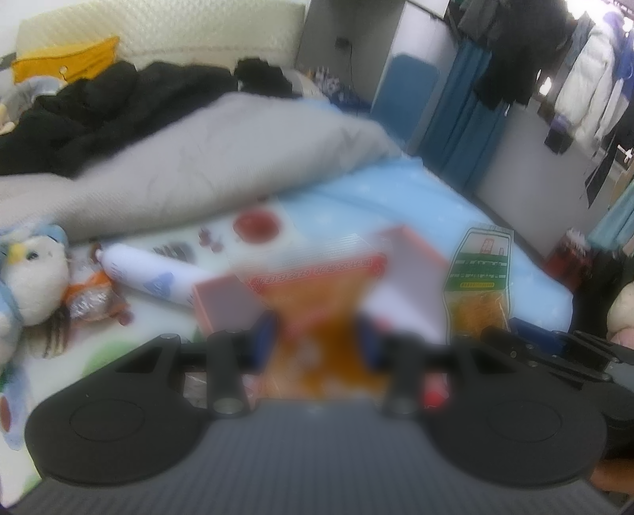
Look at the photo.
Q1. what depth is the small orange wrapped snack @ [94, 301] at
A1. 31.2 centimetres

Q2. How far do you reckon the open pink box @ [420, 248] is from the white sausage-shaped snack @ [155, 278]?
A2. 38.6 centimetres

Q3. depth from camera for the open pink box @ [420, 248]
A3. 43.9 centimetres

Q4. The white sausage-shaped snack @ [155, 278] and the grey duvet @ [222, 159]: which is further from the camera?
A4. the grey duvet

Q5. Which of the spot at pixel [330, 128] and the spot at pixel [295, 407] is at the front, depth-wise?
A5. the spot at pixel [295, 407]

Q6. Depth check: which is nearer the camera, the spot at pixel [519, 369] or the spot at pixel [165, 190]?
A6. the spot at pixel [519, 369]

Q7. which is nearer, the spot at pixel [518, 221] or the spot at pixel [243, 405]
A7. the spot at pixel [243, 405]

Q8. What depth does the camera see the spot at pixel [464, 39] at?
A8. 163.7 centimetres

